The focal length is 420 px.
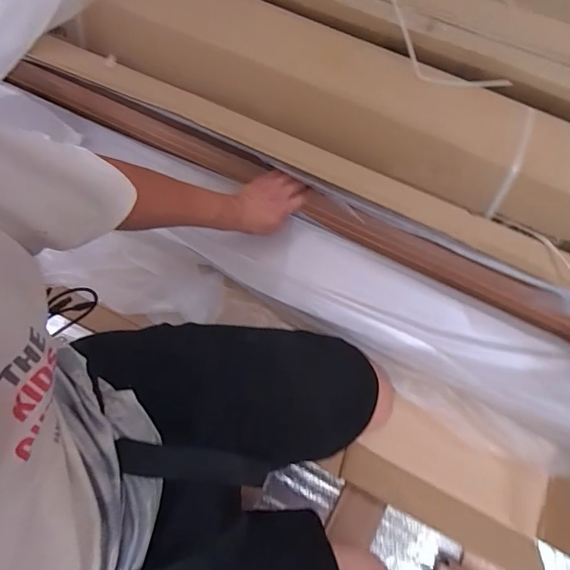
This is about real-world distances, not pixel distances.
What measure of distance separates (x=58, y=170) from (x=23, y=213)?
5.0cm

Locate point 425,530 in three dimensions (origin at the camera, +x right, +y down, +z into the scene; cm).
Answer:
(24.8, 41.4, 77.2)

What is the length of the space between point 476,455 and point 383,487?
168 millimetres

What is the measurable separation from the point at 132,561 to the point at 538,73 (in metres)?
0.897

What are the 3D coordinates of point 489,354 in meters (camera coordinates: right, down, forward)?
(0.353, 0.113, 0.716)

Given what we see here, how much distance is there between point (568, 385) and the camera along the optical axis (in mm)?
675

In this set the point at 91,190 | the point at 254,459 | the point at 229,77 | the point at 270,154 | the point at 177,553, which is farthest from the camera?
the point at 229,77

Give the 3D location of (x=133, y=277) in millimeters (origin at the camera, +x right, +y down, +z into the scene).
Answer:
(-268, -22, 775)

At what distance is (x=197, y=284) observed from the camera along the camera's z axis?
0.803 m

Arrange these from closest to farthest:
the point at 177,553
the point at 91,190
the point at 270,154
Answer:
1. the point at 91,190
2. the point at 177,553
3. the point at 270,154

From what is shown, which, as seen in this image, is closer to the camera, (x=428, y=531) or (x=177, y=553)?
(x=177, y=553)

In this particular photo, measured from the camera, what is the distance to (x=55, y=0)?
0.683 meters

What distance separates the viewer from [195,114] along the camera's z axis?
67.4 cm

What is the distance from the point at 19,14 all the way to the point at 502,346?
1013mm

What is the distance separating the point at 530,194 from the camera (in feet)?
2.138

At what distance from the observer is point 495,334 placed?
2.392 ft

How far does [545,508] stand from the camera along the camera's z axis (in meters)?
0.718

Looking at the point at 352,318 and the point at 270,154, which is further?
the point at 352,318

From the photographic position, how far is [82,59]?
0.705 m

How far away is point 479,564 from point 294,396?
443 millimetres

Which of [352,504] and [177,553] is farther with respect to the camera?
[352,504]

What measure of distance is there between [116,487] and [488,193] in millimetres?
644

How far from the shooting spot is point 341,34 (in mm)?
749
